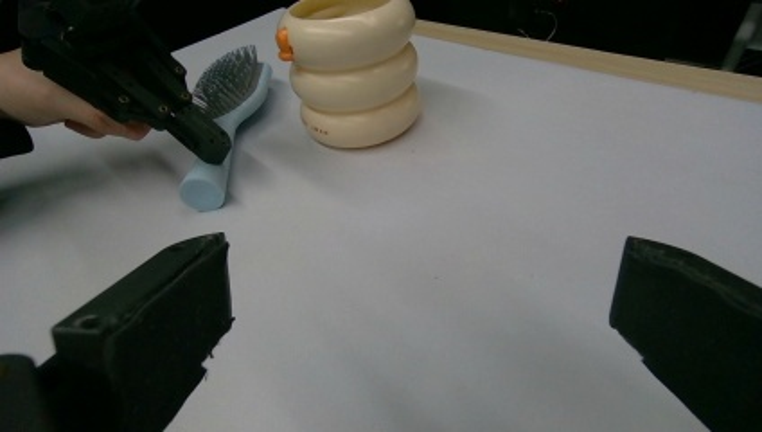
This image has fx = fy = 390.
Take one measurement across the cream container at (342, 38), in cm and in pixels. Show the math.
Actual size ≈ 9.5 cm
Opposite edges: (289, 77), (416, 67)
Size in pixels = √((416 − 289)² + (77 − 67)²) = 127 px
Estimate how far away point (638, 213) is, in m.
0.230
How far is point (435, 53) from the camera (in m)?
0.441
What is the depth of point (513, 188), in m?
0.261
